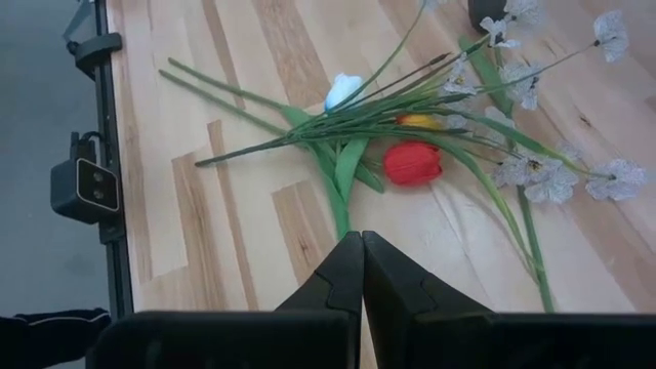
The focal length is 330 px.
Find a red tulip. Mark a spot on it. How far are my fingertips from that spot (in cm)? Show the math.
Where the fingertips would meet: at (361, 242), depth ≈ 10.9 cm
Red tulip: at (411, 160), depth ≈ 26.5 cm
Forward = object depth − fingertip depth = 26.5 − 10.9 = 15.6 cm
Right of the fingertips ≈ 5.5 cm
Down from the fingertips ≈ -3.9 cm
Total distance = √(forward² + right² + down²) = √(15.6² + 5.5² + (-3.9)²) = 17.0 cm
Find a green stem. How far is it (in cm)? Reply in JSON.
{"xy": [540, 273], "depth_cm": 24.8}
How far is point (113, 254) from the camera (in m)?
0.305
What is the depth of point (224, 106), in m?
0.351
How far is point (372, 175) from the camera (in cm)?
29.1
